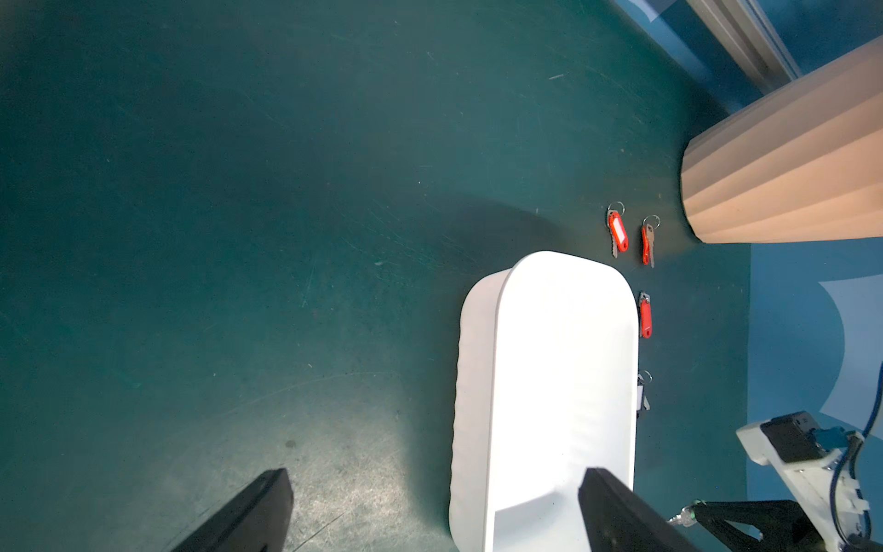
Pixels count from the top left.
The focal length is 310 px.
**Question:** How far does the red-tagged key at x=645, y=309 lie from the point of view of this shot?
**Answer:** I'd say 15 inches.

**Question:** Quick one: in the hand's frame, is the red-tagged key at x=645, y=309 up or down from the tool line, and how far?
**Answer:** You'd move 4 inches down.

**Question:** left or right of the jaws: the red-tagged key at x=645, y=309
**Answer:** Right, judging by the image.

